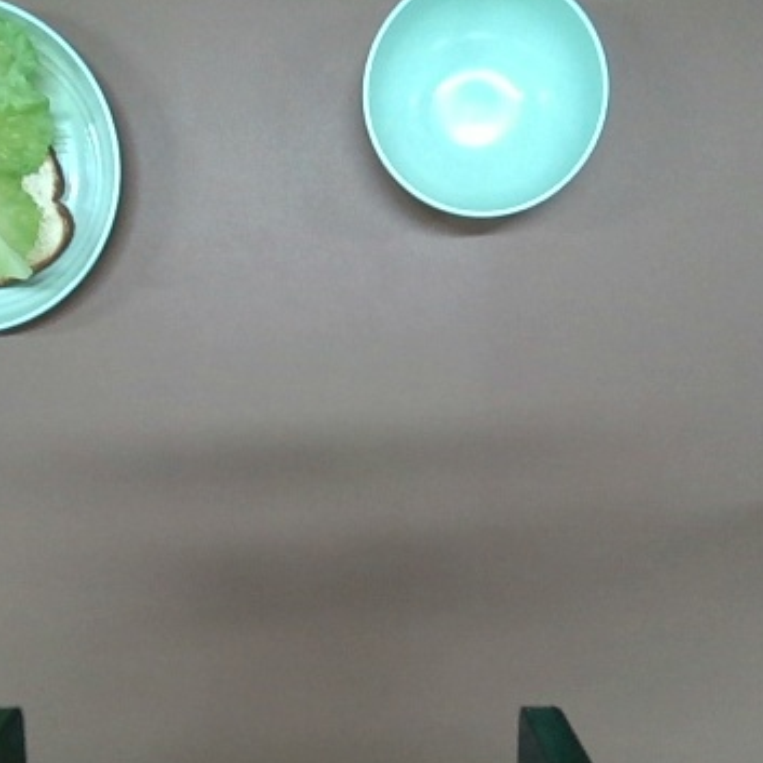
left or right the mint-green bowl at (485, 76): right
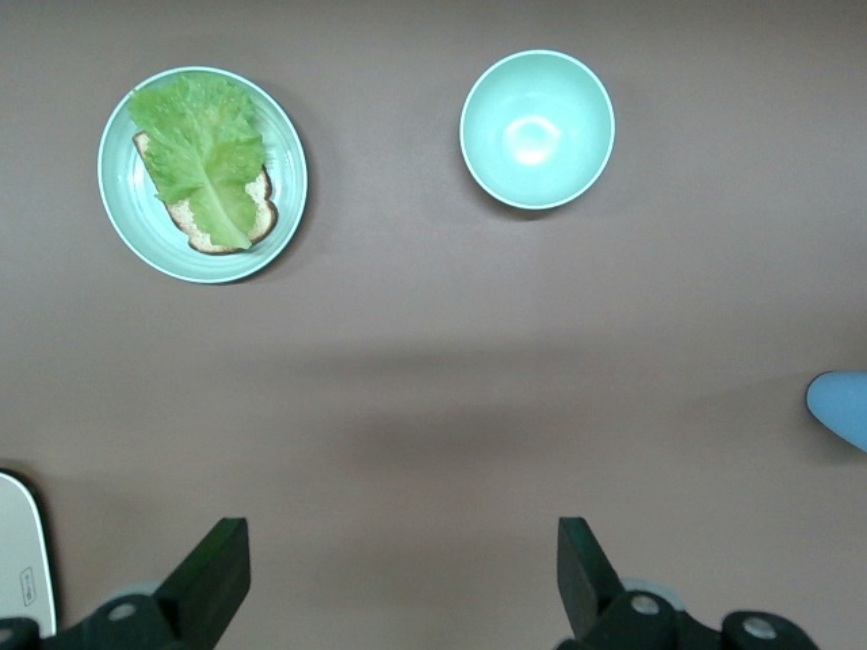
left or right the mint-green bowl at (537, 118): right
